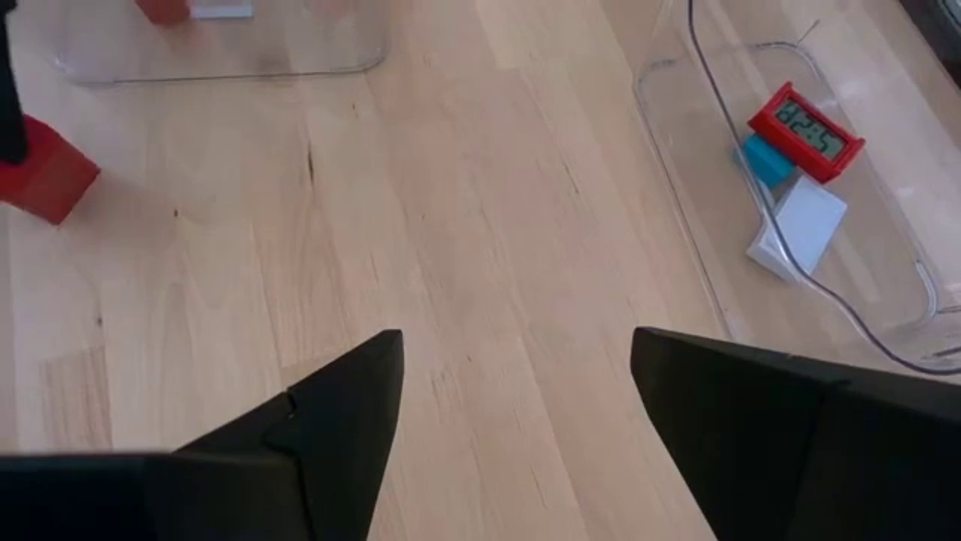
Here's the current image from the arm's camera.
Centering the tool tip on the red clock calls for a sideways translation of 7.7 inches right.
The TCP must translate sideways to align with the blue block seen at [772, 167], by 7.3 inches right.
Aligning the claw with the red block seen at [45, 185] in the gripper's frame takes 10.5 inches left and 0.1 inches up.
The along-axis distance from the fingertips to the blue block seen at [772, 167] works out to 9.1 inches.
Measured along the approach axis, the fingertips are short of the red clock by 9.0 inches.
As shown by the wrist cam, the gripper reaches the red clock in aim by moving up.
